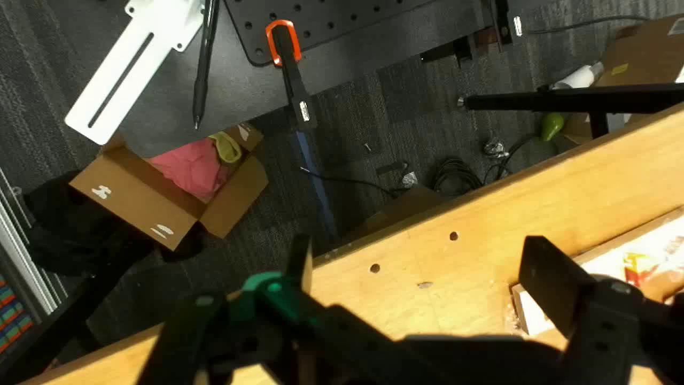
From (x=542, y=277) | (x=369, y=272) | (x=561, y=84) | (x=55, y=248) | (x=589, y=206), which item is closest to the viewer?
(x=542, y=277)

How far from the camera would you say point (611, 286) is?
0.377 feet

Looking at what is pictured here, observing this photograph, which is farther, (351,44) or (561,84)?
(561,84)

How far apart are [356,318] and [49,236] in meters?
1.248

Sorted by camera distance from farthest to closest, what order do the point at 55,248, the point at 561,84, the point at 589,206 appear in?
the point at 561,84 > the point at 55,248 > the point at 589,206

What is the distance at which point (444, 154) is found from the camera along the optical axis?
135.4 cm

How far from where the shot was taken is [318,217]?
51.98 inches

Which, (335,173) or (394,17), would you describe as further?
(335,173)

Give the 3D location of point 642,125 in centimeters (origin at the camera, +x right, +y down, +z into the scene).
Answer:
(29.5, -6.9, 38.8)

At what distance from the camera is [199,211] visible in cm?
109.7

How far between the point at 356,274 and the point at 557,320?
0.783 feet

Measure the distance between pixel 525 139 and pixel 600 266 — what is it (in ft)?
3.627

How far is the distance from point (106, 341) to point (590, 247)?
142.3 cm

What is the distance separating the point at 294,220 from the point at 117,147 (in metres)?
0.555

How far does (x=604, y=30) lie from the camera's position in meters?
1.366

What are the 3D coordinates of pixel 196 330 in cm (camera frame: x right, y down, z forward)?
(-3.5, 3.3, 9.5)

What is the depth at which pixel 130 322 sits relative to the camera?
4.218ft

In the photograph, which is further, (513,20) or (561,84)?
(561,84)

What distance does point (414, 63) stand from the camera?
49.46 inches

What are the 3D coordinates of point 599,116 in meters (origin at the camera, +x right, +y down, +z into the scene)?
(0.508, -0.155, 0.779)

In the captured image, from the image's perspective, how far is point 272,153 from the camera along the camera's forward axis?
4.064 feet

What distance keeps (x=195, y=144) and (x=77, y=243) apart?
1.341ft

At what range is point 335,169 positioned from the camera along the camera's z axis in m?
1.290
